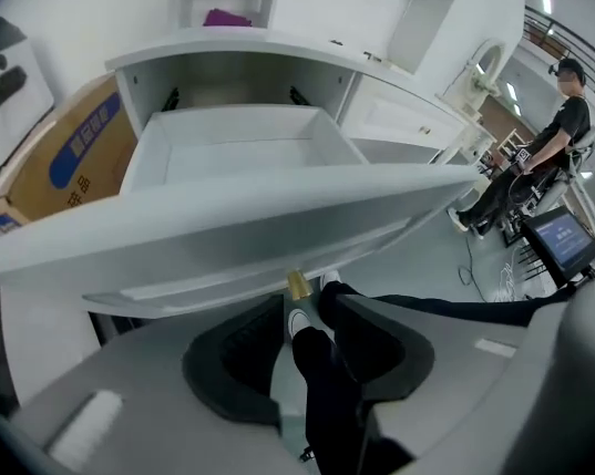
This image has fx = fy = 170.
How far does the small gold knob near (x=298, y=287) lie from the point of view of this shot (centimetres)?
14.1 centimetres.
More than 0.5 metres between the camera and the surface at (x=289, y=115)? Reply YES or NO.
NO.
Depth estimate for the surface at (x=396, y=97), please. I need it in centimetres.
25.5 centimetres.
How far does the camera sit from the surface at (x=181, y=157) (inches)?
10.1 inches.
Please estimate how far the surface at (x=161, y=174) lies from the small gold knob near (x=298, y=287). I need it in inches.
11.1 inches.
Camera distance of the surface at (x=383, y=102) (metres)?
0.263 metres.
